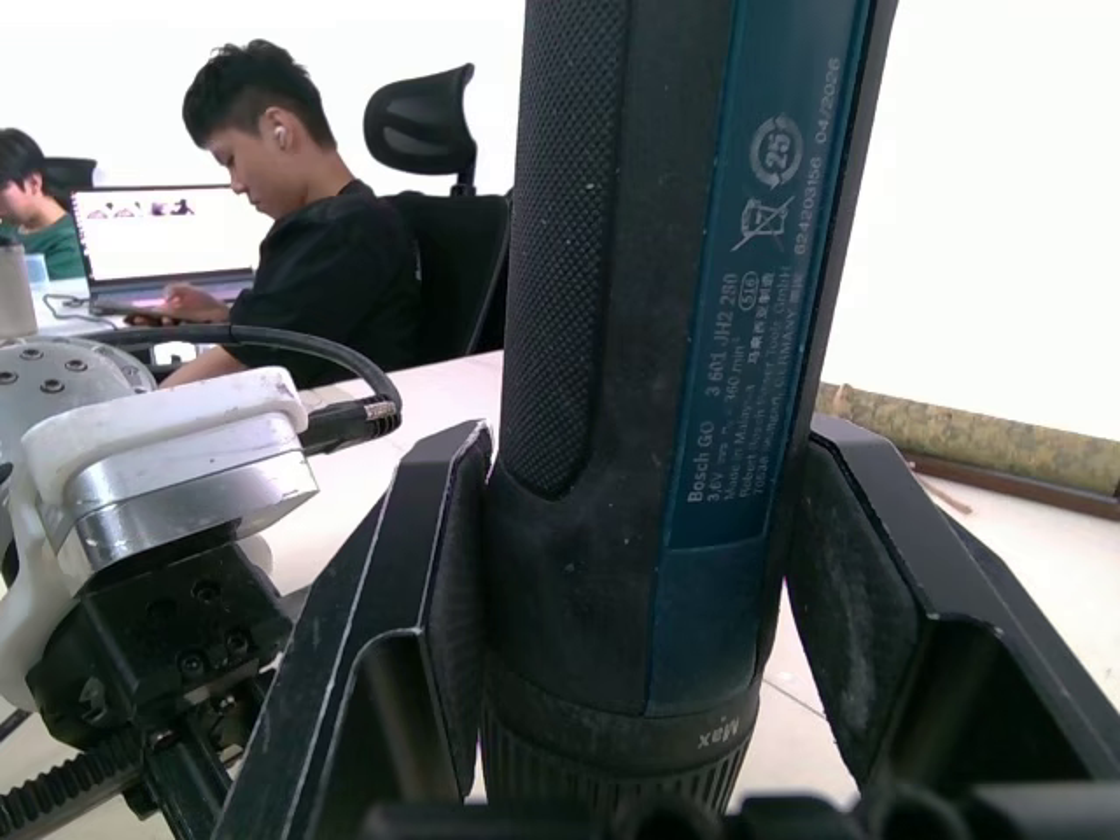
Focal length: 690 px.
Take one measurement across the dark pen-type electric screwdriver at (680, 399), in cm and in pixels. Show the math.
Physical span ~ 3.3 cm
Edge pixels: (503, 386), (808, 410)
Span in the image = sqrt((808 - 503)**2 + (410 - 386)**2) = 306 px
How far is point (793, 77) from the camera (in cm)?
6.0
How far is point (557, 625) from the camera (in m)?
0.077
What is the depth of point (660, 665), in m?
0.076
